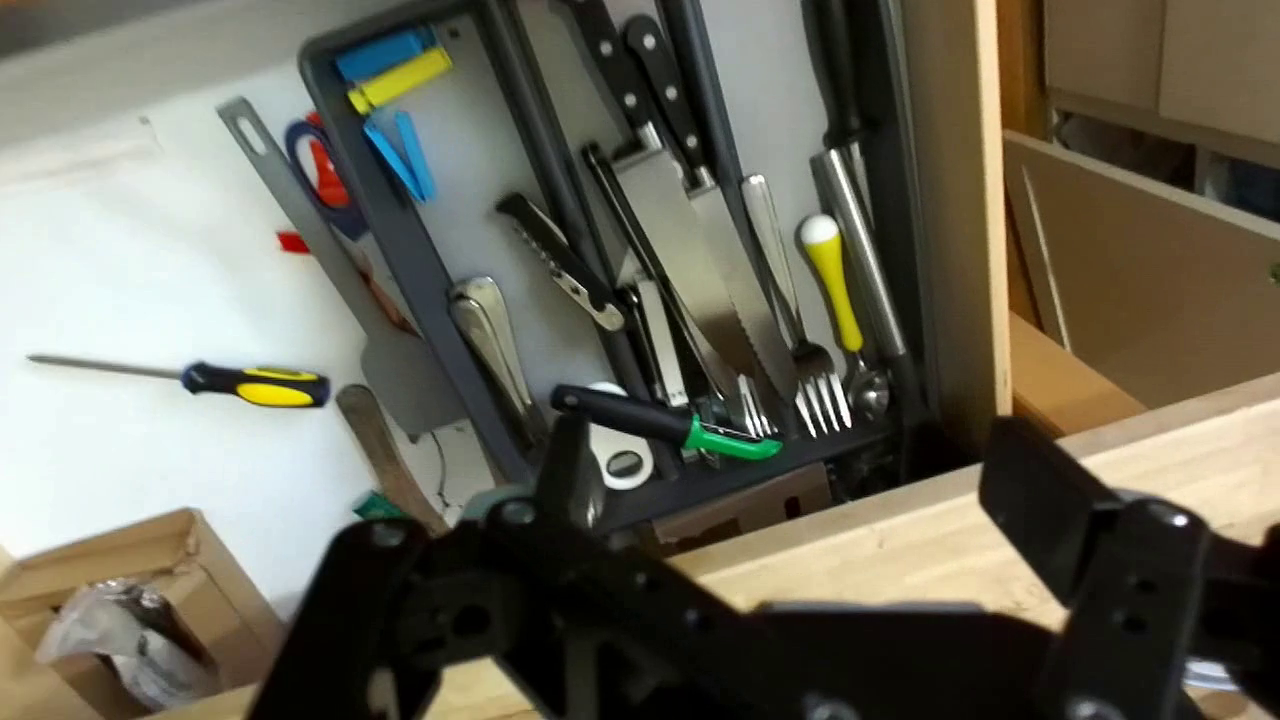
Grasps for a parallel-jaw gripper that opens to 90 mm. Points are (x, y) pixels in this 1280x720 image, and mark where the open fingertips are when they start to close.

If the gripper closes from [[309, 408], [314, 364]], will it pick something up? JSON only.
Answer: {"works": true}

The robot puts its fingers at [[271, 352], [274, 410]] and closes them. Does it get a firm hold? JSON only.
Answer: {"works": true}

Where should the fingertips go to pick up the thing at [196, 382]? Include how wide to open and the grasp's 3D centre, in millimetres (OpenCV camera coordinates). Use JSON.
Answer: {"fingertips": [[249, 344], [267, 417]], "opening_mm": 61, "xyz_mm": [-281, 13, 533]}

